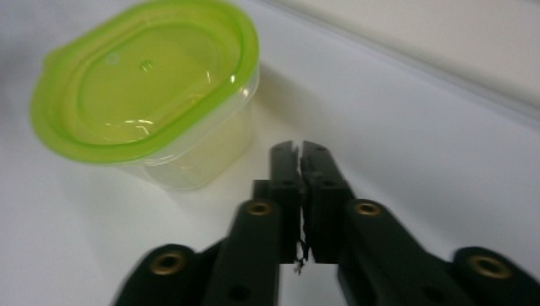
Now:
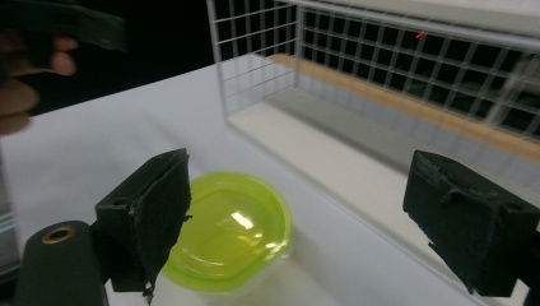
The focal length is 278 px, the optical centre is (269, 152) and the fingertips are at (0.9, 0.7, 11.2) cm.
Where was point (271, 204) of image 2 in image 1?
[226, 27]
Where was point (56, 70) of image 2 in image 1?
out of view
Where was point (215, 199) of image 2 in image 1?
[143, 39]
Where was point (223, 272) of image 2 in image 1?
[145, 132]
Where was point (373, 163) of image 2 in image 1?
out of view
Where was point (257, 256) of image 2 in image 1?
[196, 101]
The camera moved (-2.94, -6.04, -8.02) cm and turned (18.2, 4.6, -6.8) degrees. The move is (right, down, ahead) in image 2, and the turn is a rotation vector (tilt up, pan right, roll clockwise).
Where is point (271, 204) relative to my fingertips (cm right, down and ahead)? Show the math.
Same point in image 1: (226, 27)
Lens distortion: small
Without the rotation = (226, 27) rotated by (-18.2, -4.6, 6.8) degrees = (217, 117)
Parallax in y = 117 − 204 = -87 px
Pixels from centre = 117 − 152 = -35 px
Depth = (focal length × move down − pixels from centre × move ahead) / parallax = (278 × (-6.04) − (-35) × (-8.02)) / (-87) = (-1679.12 − 280.7) / (-87) = -1959.82 / (-87) = 22.5 cm
Right of the camera = (x − centre x) × depth / focal length = (271 − 269) × 22.5 / 278 = 0.2 cm
Down from the camera = (y − centre y) × depth / focal length = (204 − 152) × 22.5 / 278 = 4.2 cm
From the fingertips = (right, down, depth) − fingertips = (0.2, 4.2, 22.5) − (0.9, 0.7, 11.2) = (-0.7, 3.5, 11.3) cm
Is that point where the fingertips would close? no
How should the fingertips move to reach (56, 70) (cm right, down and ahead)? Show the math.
Same point in image 1: out of view, so can't triangulate
Depth by eye ≈ 21.4 cm
Right of the camera ≈ -16.6 cm
Down from the camera ≈ -6.4 cm
From the fingertips = (right, down, depth) − fingertips = (-16.6, -6.4, 21.4) − (0.9, 0.7, 11.2) = (-17.5, -7.1, 10.2) cm
Is that point where the fingertips would close? no
